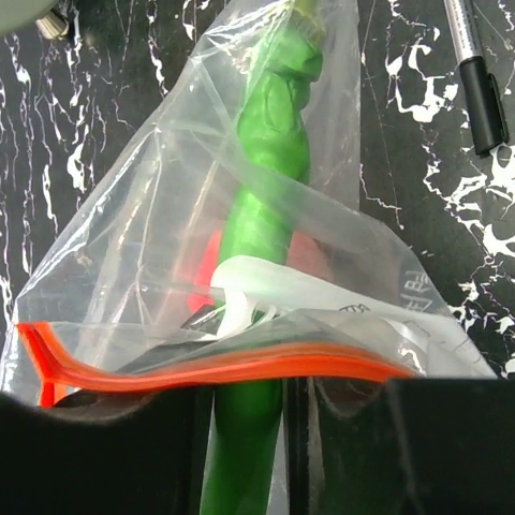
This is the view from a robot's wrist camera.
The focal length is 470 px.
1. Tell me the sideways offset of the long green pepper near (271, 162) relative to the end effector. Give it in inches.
It comes to 0.3 inches to the right.
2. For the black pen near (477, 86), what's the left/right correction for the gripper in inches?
4.0 inches to the right to line up with the black pen near (477, 86).
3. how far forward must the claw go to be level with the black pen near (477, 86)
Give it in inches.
Estimated 4.4 inches.
